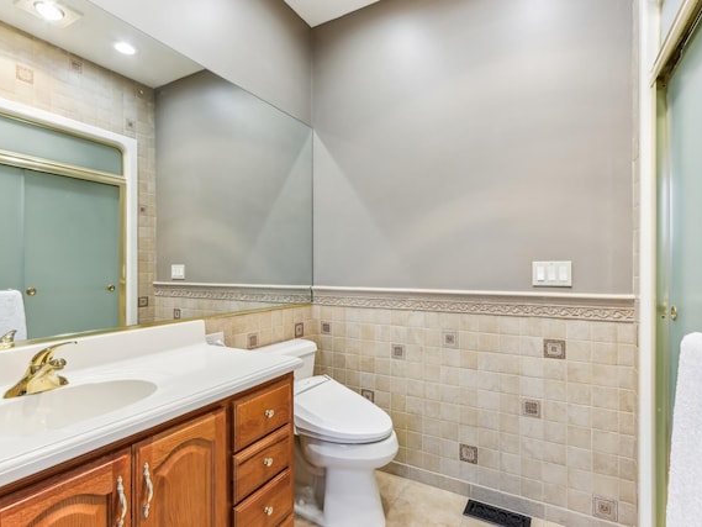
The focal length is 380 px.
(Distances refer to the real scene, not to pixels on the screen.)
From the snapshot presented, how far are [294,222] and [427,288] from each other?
0.86 m

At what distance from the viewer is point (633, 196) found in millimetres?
1486

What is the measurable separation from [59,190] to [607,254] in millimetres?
2041

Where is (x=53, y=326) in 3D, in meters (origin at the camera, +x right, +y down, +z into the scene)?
(-0.94, 0.20, 1.19)

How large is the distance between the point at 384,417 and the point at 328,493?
1.33ft

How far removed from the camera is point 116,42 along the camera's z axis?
4.47 feet

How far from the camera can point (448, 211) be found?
188 cm

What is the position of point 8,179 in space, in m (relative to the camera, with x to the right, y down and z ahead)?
(-1.01, -0.25, 1.11)

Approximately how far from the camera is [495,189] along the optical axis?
1.77 m

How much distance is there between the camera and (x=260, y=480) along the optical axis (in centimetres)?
117

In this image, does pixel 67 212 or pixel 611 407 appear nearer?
pixel 67 212

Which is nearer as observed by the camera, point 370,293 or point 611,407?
point 611,407

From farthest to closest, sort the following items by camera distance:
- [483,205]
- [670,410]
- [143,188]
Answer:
[483,205], [143,188], [670,410]

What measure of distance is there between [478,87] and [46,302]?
6.41ft

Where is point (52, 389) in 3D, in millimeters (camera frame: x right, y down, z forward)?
(-799, 337, 1009)

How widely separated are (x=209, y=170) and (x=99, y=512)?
4.46 ft

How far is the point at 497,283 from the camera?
5.83ft

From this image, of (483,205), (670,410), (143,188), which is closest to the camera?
(670,410)

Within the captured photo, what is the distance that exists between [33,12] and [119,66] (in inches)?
10.4

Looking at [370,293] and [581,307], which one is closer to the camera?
[581,307]

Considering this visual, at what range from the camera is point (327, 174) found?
88.3 inches

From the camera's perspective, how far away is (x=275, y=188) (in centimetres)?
214

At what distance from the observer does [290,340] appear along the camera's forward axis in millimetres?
2111
